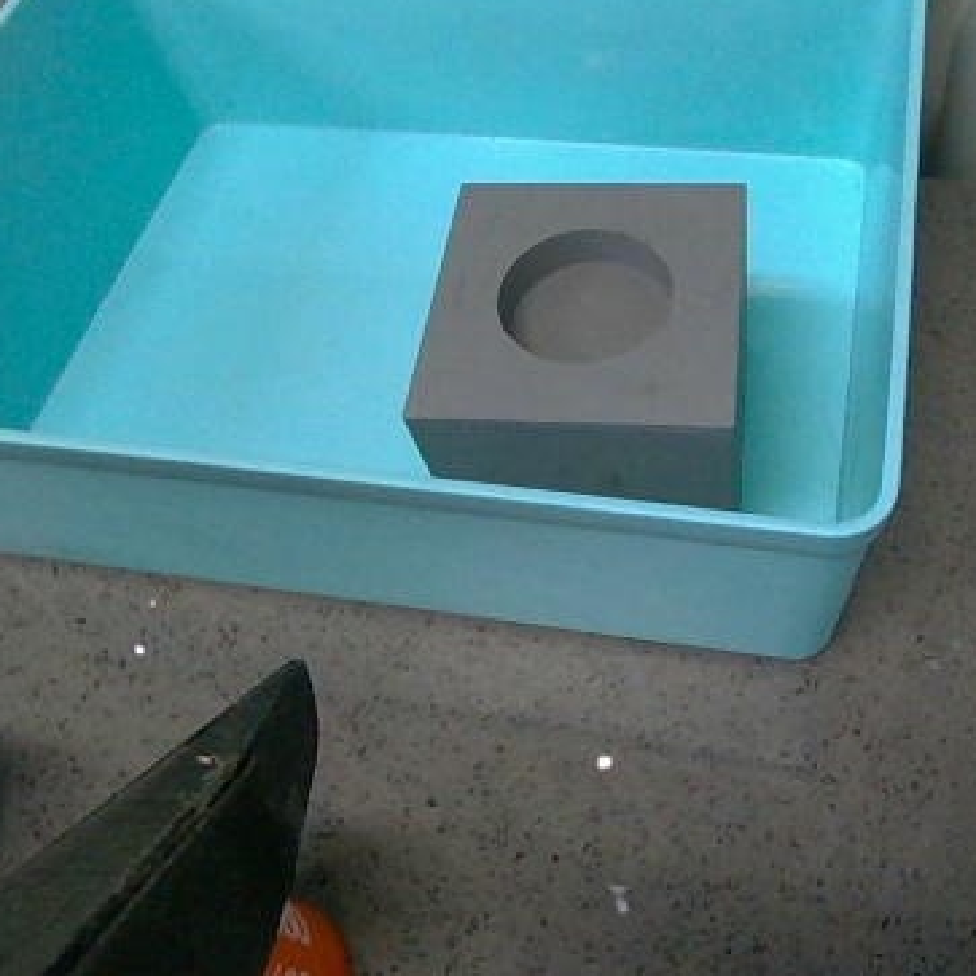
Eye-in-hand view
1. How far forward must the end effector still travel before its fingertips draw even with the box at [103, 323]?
313 mm.
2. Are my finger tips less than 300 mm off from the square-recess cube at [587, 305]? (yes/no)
Yes.
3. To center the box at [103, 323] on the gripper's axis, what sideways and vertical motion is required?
Left: 224 mm, down: 97 mm.
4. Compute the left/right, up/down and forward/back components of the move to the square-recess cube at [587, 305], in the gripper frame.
Left: 27 mm, down: 52 mm, forward: 221 mm.
